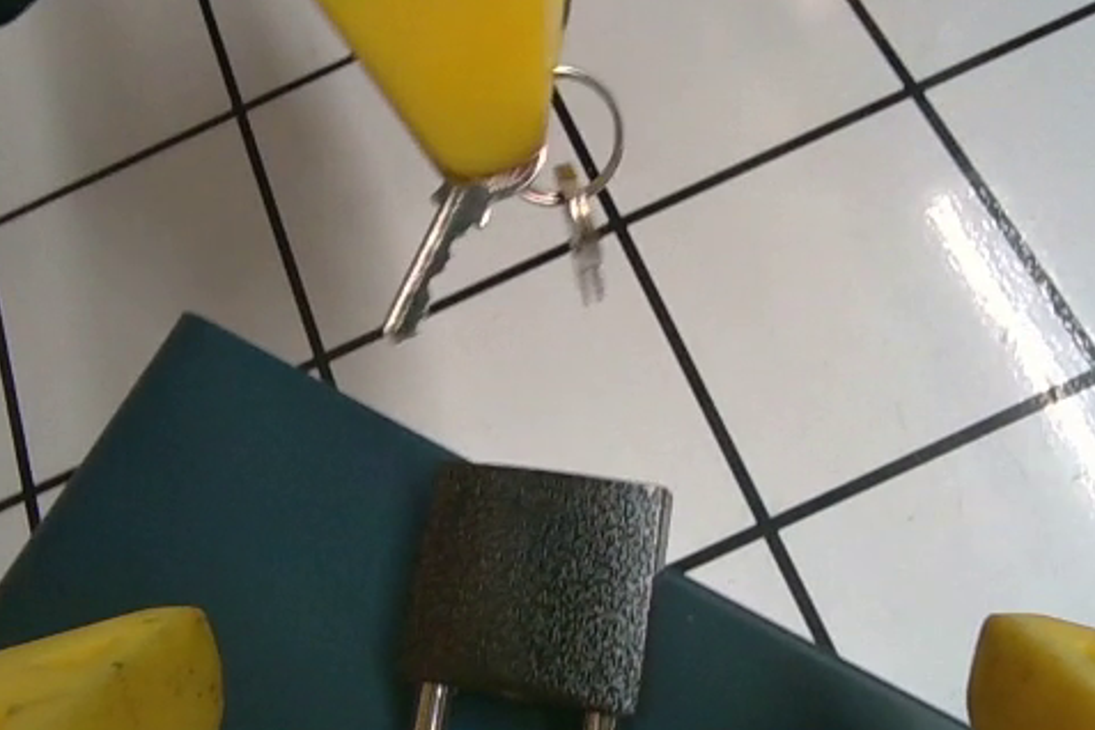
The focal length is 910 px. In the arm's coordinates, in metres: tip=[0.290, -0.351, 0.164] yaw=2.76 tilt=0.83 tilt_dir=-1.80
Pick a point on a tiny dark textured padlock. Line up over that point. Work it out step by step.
Tiny dark textured padlock: at (540, 581)
Where the gripper would land: (616, 660)
Gap right in the picture ≈ -0.009 m
Gap up in the picture ≈ 0.009 m
Picture right, in the arm's axes = (cos(yaw), sin(yaw)) = (cos(2.76), sin(2.76)) = (-0.928, 0.372)
Picture up, in the arm's axes = (-sin(yaw), cos(yaw)) = (-0.372, -0.928)
Move = gap right × picture right + gap up × picture up = -0.009 × (-0.928, 0.372) + 0.009 × (-0.372, -0.928) = (0.005, -0.012) m
Goal = tip + move = (0.290, -0.351) + (0.005, -0.012) = (0.295, -0.363) m
Length of the move = √(0.005² + (-0.012)²) = 0.013 m
Lined up before moving (within 0.02 m)? 0.013 < 0.02, so yes
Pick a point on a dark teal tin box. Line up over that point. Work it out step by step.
Dark teal tin box: at (196, 531)
Where the gripper would land: (616, 660)
Gap right in the picture ≈ -0.063 m
Gap up in the picture ≈ 0.018 m
Picture right, in the arm's axes = (cos(yaw), sin(yaw)) = (cos(2.76), sin(2.76)) = (-0.928, 0.372)
Picture up, in the arm's axes = (-sin(yaw), cos(yaw)) = (-0.372, -0.928)
Move = gap right × picture right + gap up × picture up = -0.063 × (-0.928, 0.372) + 0.018 × (-0.372, -0.928) = (0.052, -0.040) m
Goal = tip + move = (0.290, -0.351) + (0.052, -0.040) = (0.342, -0.391) m
Length of the move = √(0.052² + (-0.040)²) = 0.066 m
Lined up before moving (within 0.02 m)? 0.066 ≥ 0.02, so no
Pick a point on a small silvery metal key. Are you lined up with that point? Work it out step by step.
Small silvery metal key: at (425, 260)
Where the gripper would land: (616, 660)
Gap right in the picture ≈ -0.026 m
Gap up in the picture ≈ 0.053 m
Picture right, in the arm's axes = (cos(yaw), sin(yaw)) = (cos(2.76), sin(2.76)) = (-0.928, 0.372)
Picture up, in the arm's axes = (-sin(yaw), cos(yaw)) = (-0.372, -0.928)
Move = gap right × picture right + gap up × picture up = -0.026 × (-0.928, 0.372) + 0.053 × (-0.372, -0.928) = (0.004, -0.059) m
Goal = tip + move = (0.290, -0.351) + (0.004, -0.059) = (0.294, -0.410) m
Length of the move = √(0.004² + (-0.059)²) = 0.059 m
Lined up (within 0.02 m)? 0.059 ≥ 0.02, so no
